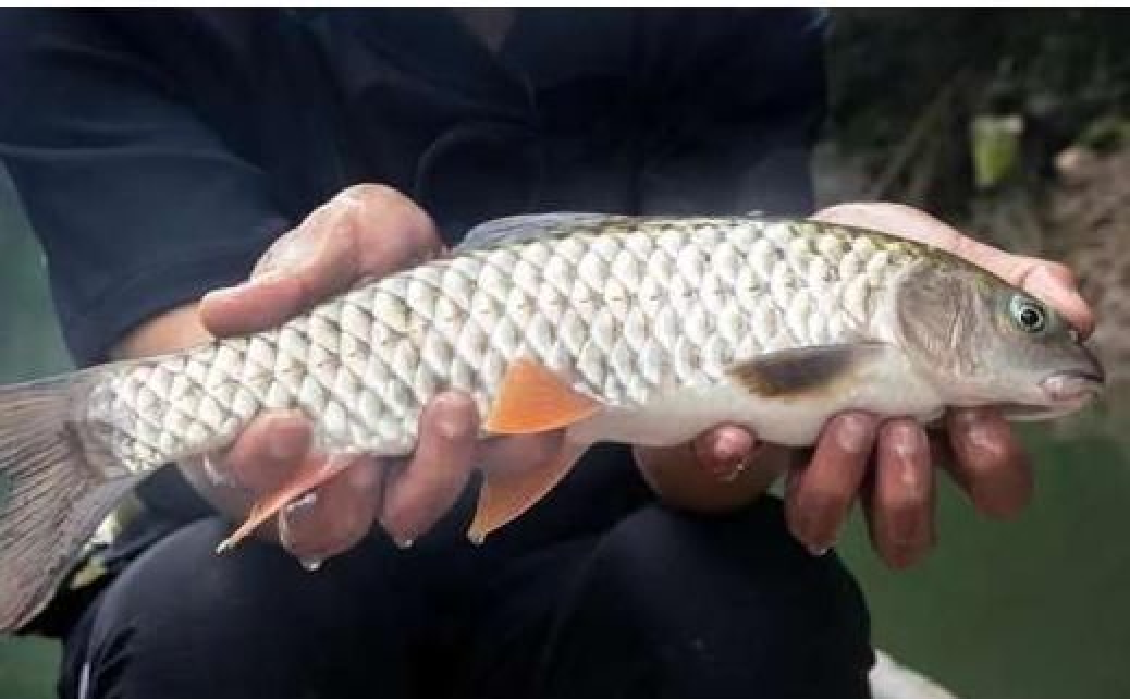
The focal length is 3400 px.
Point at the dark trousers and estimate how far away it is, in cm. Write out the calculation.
Pixel: (486, 617)
Edges: (75, 630), (865, 610)
Size in the image = √((865 - 75)² + (630 - 610)²) = 790 px
True size ≈ 32.0 cm
Distance = focal length × true size / size in the image = 3400 × 32.0 / 790 = 137.7 cm
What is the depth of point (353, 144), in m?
1.497
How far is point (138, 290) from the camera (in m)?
1.390
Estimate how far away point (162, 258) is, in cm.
140.2
